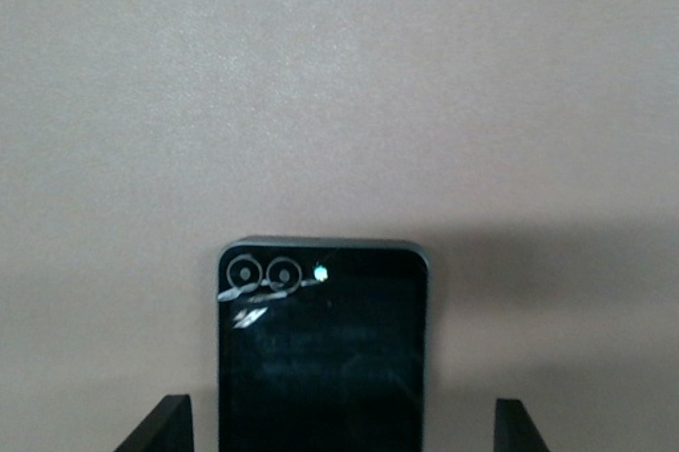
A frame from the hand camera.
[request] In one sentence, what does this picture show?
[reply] It shows a shiny black phone-like device on a plain pale surface, between the two dark tips of a gripper.
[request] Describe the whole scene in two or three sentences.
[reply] A dark, glossy phone-like device with rounded corners lies on a plain, pinkish-beige surface, with two ring-shaped camera lenses and a bright glint near its top. The dark tips of a gripper show at the bottom on either side of it. Soft shadows fall across the surface to the right.
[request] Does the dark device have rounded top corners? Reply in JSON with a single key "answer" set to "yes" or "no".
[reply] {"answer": "yes"}
[request] Forward distance along the approach axis, fingertips to the squarish black phone at (323,356) in centimeters?
[reply] 2
[request] how much do i slide the jaws over and up or down so they're lined up on the squarish black phone at (323,356)
In centimeters, please. Use signs: + is right and down.
[reply] (-1, -1)
